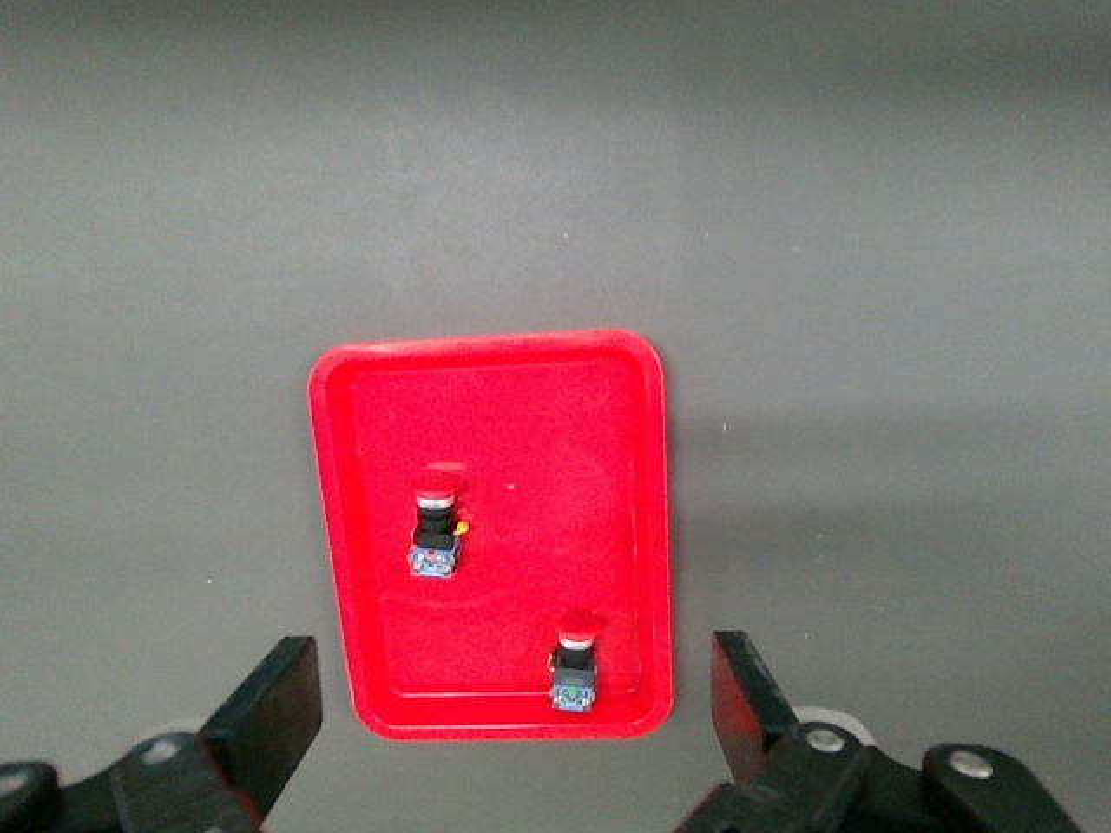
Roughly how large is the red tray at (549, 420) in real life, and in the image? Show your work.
True span: about 33.0 cm
Edge pixels: (484, 339), (499, 736)
Span in the image = sqrt((499 - 484)^2 + (736 - 339)^2) = 397 px
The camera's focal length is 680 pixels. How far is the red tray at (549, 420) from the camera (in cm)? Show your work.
Depth = focal length * true span / span in the image = 680 * 33.0 / 397 = 56.5 cm
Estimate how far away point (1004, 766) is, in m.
0.10
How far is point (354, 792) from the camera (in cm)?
61.0
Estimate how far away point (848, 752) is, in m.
0.10
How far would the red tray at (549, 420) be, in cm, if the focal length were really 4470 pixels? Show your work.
Depth = focal length * true span / span in the image = 4470 * 33.0 / 397 = 371.6 cm
